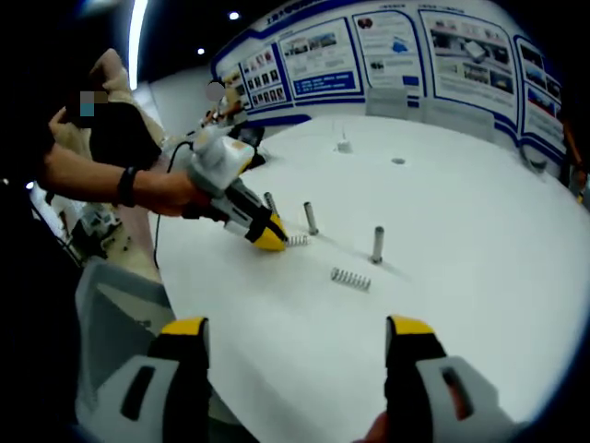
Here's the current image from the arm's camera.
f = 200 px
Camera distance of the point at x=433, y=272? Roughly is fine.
0.21 metres.

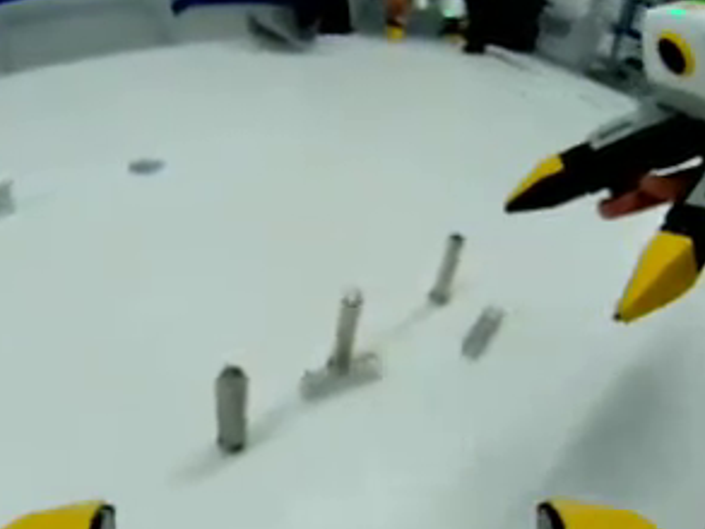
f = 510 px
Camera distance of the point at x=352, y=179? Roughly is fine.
0.56 metres.

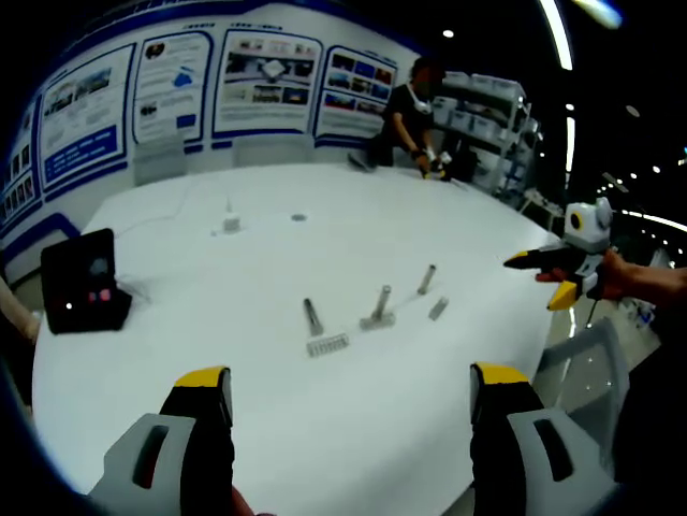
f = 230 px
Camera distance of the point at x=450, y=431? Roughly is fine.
0.19 metres.

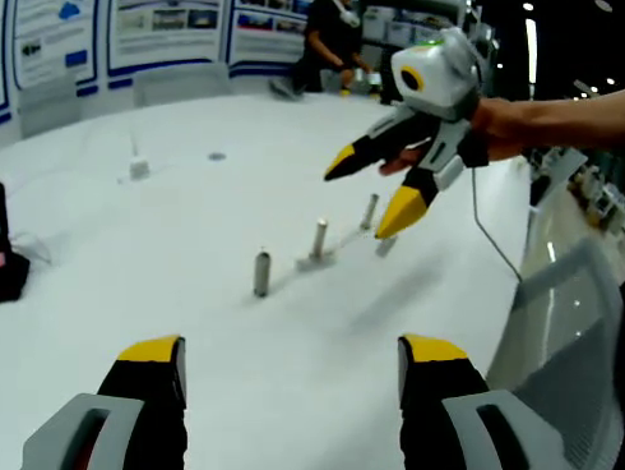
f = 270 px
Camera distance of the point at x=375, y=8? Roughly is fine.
2.24 metres.

